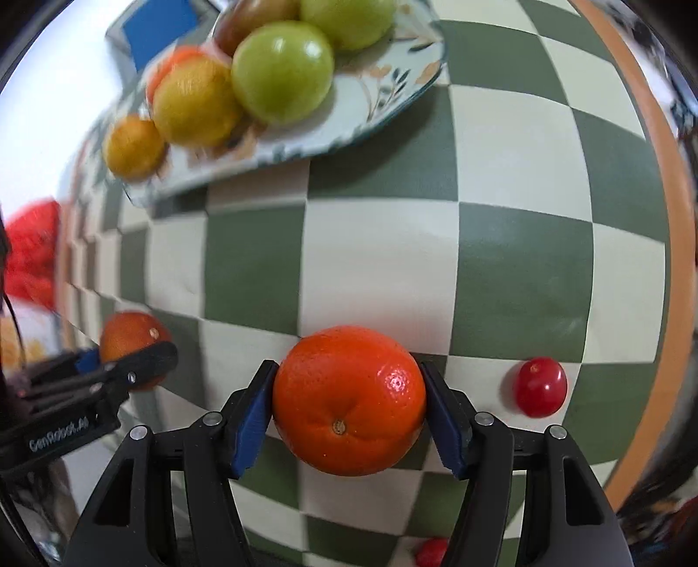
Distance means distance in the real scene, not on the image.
Distance between the point at (412,517) and the point at (344,186) please
Roughly is fine. Tell me briefly.
It comes to 21 centimetres.
Distance between the point at (362,245) and the point at (167,121) please
Roughly is fine. Tell me briefly.
It comes to 13 centimetres.
Distance between the point at (515,134) and the point at (293,67) please
Roughly is fine. Tell me briefly.
It comes to 12 centimetres.
